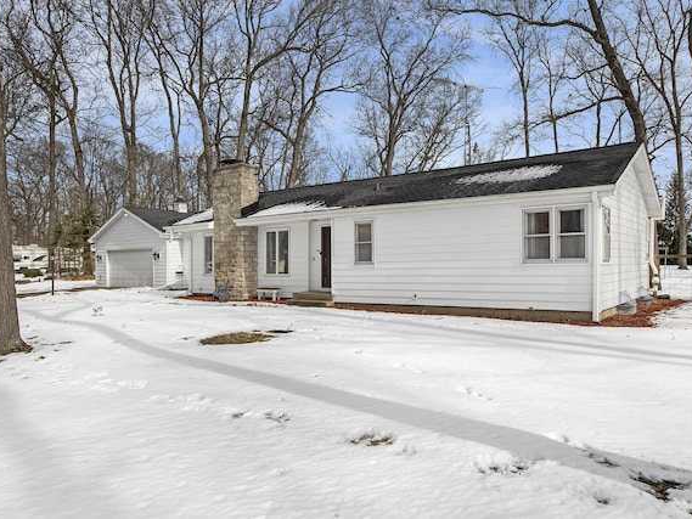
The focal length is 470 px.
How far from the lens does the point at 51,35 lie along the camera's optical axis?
24289mm

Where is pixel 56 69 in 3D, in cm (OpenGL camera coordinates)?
(-1549, 1016, -2537)

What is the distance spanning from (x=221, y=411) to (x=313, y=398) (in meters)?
0.80

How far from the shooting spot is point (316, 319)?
980 cm

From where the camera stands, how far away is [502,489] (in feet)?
8.32

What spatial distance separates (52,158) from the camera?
27.1m

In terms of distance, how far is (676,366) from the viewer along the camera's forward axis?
17.2 ft

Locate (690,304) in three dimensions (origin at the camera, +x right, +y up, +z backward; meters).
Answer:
(8.94, -1.17, -12.03)

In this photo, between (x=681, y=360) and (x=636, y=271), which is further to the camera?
(x=636, y=271)

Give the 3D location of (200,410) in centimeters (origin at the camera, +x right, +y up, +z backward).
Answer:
(-123, -127, -398)

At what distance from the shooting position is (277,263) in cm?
1448

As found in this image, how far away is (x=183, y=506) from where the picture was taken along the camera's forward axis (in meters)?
2.41

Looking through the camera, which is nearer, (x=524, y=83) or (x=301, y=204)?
(x=301, y=204)

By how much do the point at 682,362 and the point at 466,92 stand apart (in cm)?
2461

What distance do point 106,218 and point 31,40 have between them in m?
16.2

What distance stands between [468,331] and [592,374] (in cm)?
314

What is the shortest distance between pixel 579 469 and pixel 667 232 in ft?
132

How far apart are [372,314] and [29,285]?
66.6 ft

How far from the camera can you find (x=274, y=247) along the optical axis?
14579 millimetres

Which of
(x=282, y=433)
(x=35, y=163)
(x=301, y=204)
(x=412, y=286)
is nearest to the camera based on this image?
(x=282, y=433)

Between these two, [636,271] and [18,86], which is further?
[18,86]

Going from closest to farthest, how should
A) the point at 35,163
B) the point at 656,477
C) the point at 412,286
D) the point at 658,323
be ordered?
the point at 656,477
the point at 658,323
the point at 412,286
the point at 35,163

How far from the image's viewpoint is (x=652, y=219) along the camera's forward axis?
579 inches
